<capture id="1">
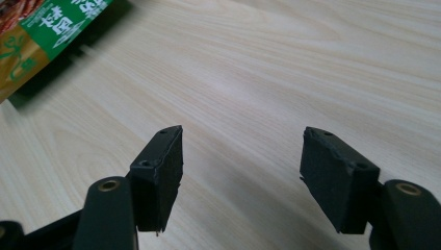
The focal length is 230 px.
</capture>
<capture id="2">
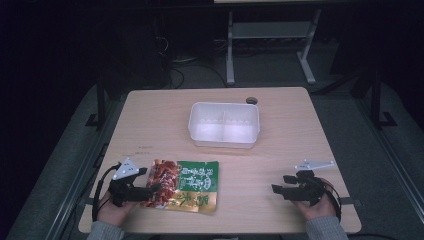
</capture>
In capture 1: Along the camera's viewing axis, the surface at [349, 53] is 14.4 cm out.
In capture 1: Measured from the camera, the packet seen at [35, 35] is 23.8 cm away.
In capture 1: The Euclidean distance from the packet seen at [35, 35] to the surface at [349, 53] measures 29.8 cm.
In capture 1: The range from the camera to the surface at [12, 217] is 15.4 cm.
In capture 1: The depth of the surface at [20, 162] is 17.5 cm.
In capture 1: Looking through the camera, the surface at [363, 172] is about 6.4 cm away.
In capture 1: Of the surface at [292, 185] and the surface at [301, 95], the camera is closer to the surface at [292, 185].
